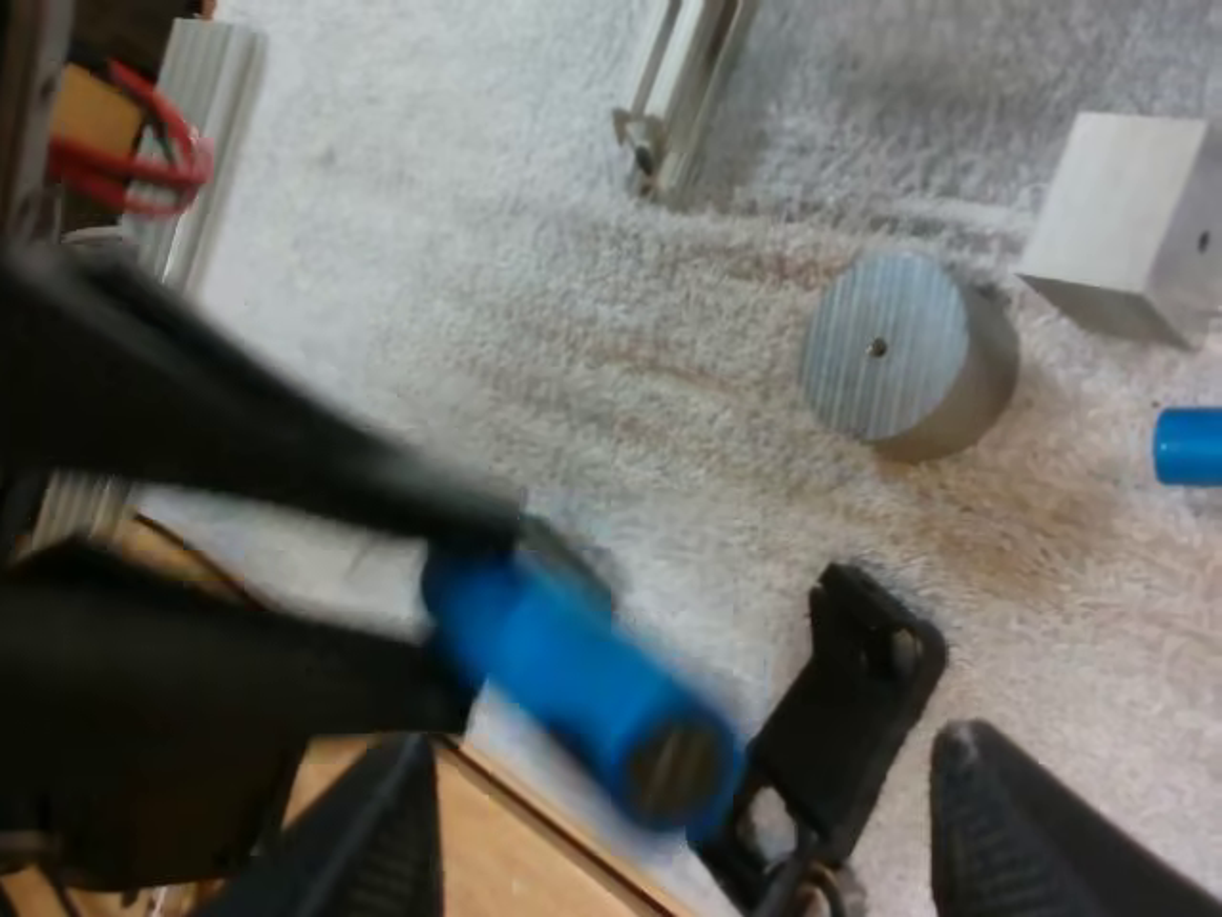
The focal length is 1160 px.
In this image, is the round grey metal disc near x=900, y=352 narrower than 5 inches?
Yes.
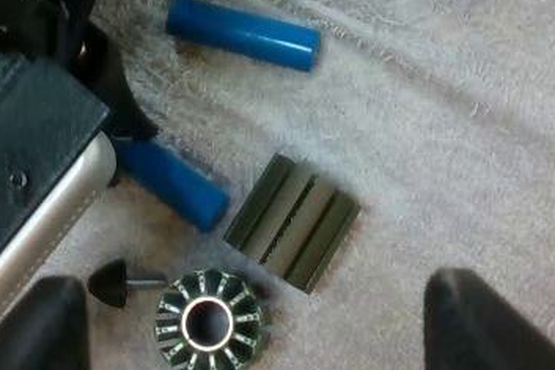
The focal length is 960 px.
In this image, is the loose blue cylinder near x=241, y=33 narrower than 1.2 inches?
Yes.
